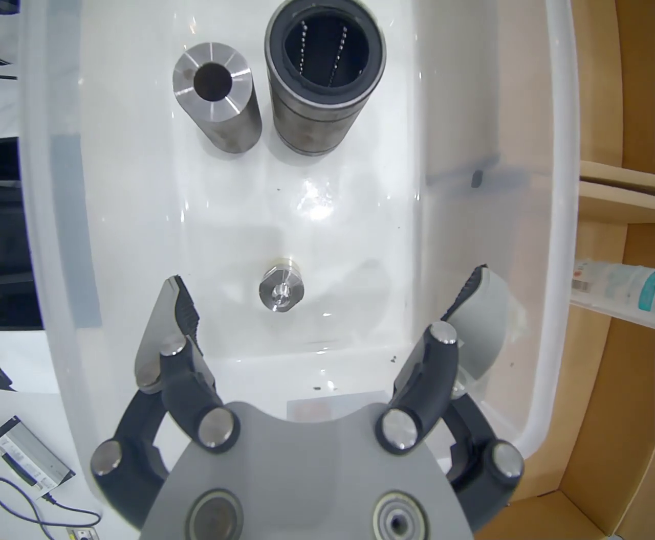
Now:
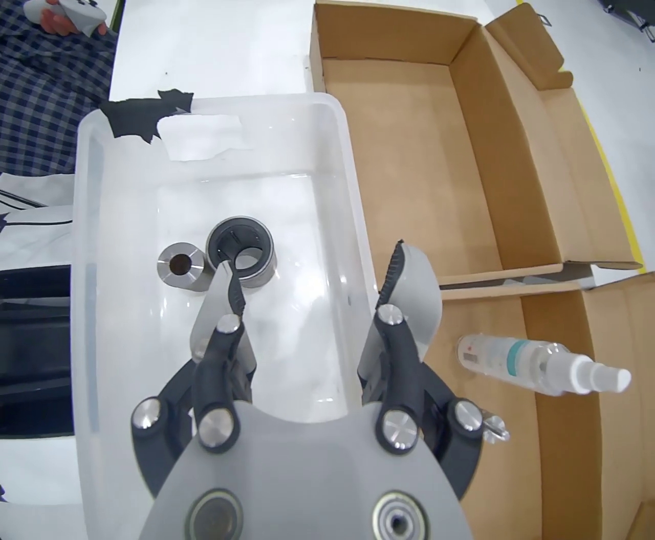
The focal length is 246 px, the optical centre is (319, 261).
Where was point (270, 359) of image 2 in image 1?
[327, 257]
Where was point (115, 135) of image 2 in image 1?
out of view
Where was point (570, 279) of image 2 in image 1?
out of view
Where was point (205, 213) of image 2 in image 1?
[242, 26]
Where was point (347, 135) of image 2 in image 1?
out of view
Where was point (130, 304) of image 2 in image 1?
[131, 158]
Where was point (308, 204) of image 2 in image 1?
[401, 35]
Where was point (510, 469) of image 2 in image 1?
[562, 405]
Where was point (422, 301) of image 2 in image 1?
moved
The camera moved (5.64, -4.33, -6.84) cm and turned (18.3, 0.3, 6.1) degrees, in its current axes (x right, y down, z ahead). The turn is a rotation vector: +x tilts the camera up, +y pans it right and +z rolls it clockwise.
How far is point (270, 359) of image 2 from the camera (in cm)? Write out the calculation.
Match in image 1: (327, 257)
Lens distortion: small
Corrected for the turn = (327, 257) rotated by (-18.3, -0.3, -6.1) degrees = (330, 337)
Disparity in x = 330 − 270 = 60 px
Pixels from centre = 330 − 319 = 11 px
Depth = (focal length × move right − pixels from centre × move ahead) / disparity = (246 × 5.64 − 11 × (-6.84)) / 60 = (1387.44 − (-75.24)) / 60 = 1462.68 / 60 = 24.4 cm
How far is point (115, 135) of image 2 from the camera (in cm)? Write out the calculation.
Match in image 1: out of view, so can't triangulate
Depth ≈ 18.6 cm
